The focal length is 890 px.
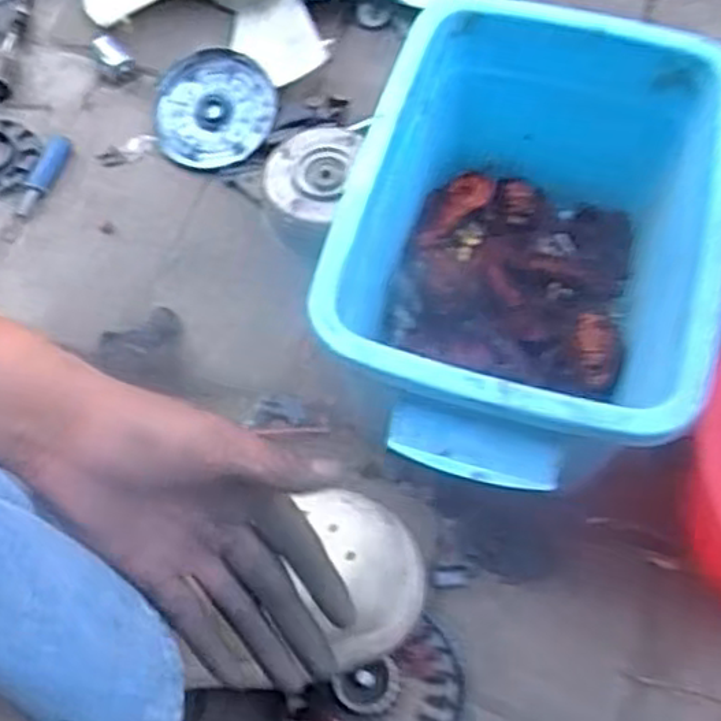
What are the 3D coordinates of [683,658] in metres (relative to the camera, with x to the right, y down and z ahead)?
(0.186, 0.172, 0.520)

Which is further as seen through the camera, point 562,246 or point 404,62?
point 562,246

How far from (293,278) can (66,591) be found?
13.96 inches

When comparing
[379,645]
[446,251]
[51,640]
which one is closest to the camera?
[51,640]

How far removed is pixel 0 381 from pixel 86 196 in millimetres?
351

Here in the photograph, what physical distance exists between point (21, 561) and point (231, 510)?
0.418 feet

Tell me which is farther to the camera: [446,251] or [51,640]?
[446,251]

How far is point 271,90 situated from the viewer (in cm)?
68.9

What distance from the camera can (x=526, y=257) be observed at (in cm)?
59.9

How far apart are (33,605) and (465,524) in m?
0.312

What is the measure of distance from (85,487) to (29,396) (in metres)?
0.048

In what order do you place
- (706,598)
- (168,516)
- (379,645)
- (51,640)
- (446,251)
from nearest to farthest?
(51,640)
(168,516)
(379,645)
(706,598)
(446,251)

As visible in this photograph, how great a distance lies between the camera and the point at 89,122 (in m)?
0.711

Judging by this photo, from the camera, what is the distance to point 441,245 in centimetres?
59.6

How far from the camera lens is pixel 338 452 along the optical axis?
58.6cm

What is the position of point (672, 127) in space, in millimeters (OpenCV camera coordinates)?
(195, -146, 558)

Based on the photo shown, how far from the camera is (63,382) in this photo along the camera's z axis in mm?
363

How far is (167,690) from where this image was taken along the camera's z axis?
15.08 inches

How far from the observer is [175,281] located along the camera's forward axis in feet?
2.125

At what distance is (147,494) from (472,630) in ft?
0.755

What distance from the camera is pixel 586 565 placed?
1.773ft

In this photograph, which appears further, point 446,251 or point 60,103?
point 60,103

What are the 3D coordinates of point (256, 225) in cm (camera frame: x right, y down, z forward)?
(-7.8, -10.2, 66.2)
